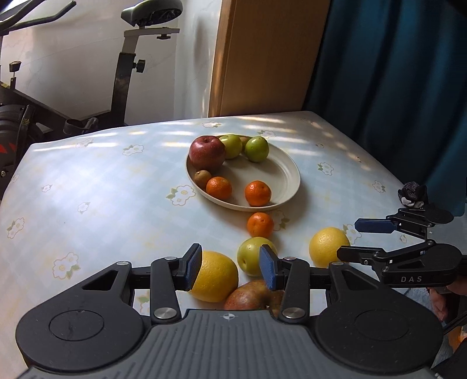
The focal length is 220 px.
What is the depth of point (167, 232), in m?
0.282
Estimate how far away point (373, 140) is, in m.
0.566
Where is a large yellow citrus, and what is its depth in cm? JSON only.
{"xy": [218, 277], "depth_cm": 19.8}
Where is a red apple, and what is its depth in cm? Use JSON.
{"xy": [206, 154], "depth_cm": 32.8}
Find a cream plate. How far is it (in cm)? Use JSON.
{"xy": [278, 171], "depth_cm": 39.6}
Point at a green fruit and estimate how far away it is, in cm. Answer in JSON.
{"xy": [256, 147], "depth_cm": 38.3}
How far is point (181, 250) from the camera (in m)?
0.267
